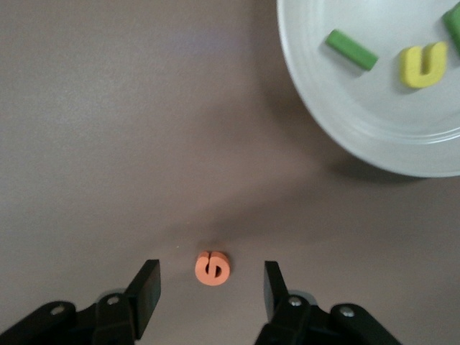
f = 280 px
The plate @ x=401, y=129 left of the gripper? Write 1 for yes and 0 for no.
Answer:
0
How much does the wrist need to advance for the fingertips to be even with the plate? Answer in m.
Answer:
0.022 m
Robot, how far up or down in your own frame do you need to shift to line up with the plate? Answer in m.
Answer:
0.086 m up
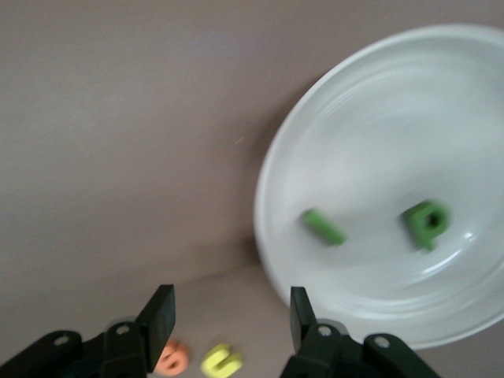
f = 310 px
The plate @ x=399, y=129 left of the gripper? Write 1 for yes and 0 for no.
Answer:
0
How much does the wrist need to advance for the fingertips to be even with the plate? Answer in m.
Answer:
0.033 m
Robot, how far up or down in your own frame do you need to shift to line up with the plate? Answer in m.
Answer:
0.094 m up
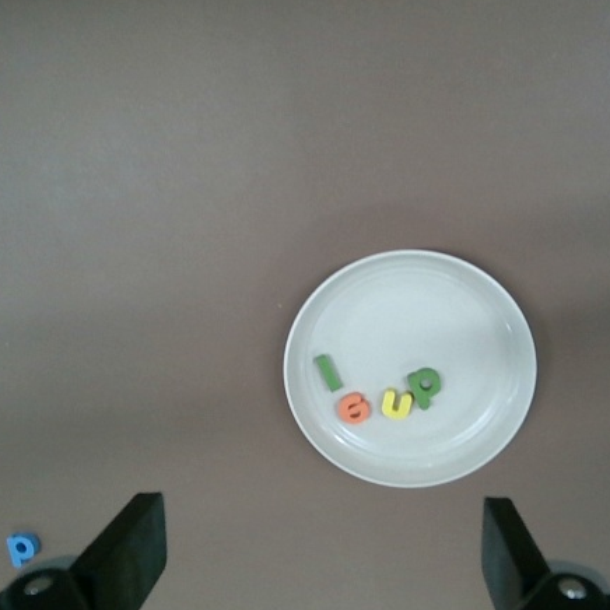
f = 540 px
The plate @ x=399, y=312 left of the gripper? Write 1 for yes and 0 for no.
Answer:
0
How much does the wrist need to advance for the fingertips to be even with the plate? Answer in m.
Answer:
0.274 m
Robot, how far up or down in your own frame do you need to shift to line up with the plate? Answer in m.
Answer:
0.027 m up
